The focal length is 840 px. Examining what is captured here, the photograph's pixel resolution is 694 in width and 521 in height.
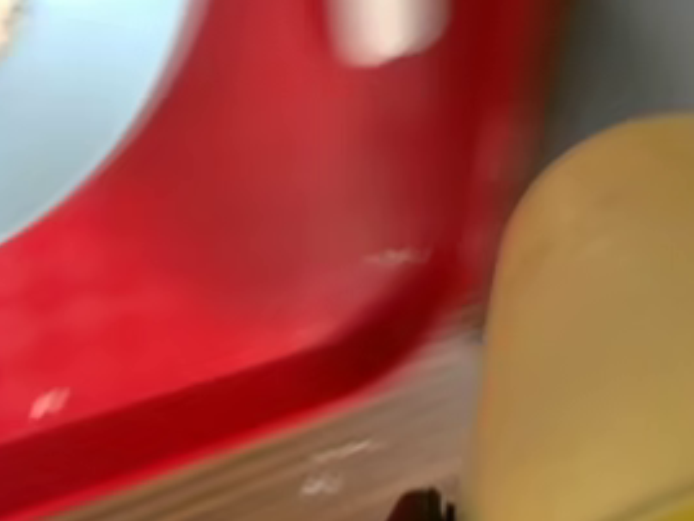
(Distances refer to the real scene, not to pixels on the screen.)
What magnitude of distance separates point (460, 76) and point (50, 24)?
0.11 m

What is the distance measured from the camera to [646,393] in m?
0.07

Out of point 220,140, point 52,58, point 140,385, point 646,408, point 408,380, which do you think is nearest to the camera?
point 646,408

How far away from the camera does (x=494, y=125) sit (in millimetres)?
224

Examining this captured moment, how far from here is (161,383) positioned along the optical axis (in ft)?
0.73

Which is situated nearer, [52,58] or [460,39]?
[52,58]

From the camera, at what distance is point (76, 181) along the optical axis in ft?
0.43

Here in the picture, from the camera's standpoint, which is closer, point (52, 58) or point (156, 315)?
point (52, 58)

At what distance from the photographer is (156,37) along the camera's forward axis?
5.20 inches

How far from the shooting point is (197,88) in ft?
0.61

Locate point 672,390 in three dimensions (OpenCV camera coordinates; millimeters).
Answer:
(27, 11, 68)

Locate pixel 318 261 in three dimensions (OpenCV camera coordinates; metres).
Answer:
(-0.007, 0.000, 0.226)

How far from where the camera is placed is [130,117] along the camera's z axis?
131mm

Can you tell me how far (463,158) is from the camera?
9.04 inches

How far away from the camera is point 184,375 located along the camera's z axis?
0.22 meters

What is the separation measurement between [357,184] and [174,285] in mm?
52

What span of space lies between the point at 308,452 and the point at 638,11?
16.5 cm

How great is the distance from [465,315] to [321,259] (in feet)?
0.20

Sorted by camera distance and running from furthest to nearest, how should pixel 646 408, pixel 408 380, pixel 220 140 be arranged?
pixel 408 380
pixel 220 140
pixel 646 408

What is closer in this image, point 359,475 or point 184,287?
point 184,287

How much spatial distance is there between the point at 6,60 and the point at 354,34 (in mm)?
77

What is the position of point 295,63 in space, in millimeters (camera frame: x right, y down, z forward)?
(-11, -45, 192)

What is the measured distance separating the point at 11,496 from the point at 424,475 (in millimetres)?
147
